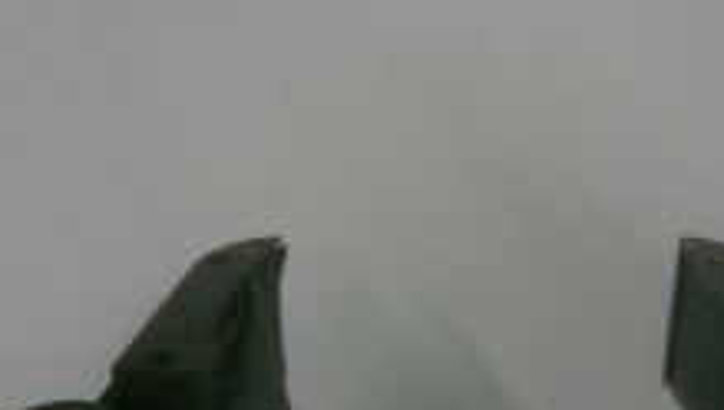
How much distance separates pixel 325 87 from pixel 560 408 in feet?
0.330

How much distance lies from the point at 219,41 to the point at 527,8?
0.085 meters

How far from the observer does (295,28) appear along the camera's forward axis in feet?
0.647

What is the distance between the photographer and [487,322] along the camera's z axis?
6.84 inches

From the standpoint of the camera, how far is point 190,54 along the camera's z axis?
0.638 feet

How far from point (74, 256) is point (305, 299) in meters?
0.057

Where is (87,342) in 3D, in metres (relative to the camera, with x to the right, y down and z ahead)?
(-0.065, 0.033, 0.174)

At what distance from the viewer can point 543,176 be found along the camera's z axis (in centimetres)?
18.5

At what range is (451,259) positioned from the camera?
0.178 meters

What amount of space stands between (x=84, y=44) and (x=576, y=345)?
0.488 ft

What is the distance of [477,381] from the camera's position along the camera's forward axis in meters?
0.169

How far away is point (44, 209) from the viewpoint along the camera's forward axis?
18.3 cm

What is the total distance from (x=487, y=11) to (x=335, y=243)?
0.078 meters

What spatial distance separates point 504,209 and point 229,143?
7.2 cm

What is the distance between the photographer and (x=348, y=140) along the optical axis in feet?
0.616

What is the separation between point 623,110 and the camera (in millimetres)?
191

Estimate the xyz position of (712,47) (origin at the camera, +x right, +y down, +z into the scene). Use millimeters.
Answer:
(98, -44, 197)

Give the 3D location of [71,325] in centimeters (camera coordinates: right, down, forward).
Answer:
(-6.9, 2.9, 17.5)
